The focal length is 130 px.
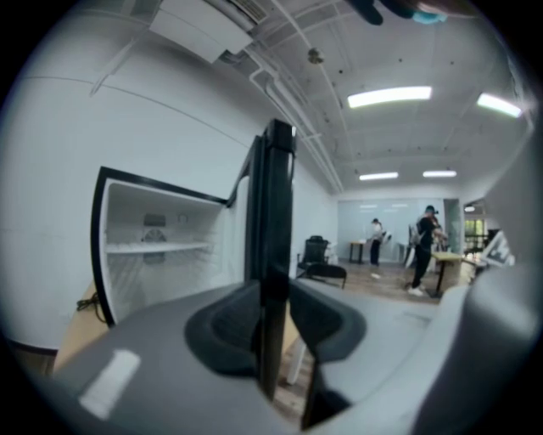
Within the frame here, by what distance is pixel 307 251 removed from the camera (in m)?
2.690

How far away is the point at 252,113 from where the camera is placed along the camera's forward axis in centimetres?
156.1

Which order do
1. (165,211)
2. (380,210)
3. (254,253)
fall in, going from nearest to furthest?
(254,253)
(165,211)
(380,210)

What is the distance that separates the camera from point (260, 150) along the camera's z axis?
0.378 ft

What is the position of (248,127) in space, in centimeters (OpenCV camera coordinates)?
(-32.8, -123.0, 151.2)

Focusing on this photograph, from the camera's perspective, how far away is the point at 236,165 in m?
1.377

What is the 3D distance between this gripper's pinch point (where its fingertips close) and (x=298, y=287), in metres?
0.019

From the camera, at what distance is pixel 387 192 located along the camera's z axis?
369.9 cm

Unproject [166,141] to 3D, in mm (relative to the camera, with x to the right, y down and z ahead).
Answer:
(-863, -621, 775)

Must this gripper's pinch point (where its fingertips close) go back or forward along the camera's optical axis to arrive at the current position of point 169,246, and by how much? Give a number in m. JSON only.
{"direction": "forward", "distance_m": 0.211}

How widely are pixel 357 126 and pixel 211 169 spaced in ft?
11.449

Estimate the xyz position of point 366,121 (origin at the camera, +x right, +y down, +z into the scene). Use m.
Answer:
(2.243, -2.266, 2.192)

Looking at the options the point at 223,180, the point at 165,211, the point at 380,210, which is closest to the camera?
the point at 165,211

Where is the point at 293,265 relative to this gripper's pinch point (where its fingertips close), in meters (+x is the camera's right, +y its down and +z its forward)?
(0.302, 0.666, 1.717)

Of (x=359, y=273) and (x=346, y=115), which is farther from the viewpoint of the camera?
(x=359, y=273)

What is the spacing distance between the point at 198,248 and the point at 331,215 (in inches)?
182.93

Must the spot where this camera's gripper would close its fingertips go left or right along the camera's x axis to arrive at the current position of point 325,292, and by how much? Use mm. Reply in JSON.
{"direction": "right", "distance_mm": 30}

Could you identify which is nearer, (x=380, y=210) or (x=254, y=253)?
(x=254, y=253)

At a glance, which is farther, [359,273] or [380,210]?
[380,210]

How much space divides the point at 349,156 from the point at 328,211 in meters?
2.078

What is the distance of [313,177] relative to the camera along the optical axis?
3350 mm

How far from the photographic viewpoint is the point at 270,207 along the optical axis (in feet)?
0.357

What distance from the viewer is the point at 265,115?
1.803m

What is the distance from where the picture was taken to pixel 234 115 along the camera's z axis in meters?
1.315

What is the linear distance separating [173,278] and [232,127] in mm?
1607

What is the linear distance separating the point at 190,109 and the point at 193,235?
4.144 feet

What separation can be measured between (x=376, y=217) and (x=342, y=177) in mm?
1932
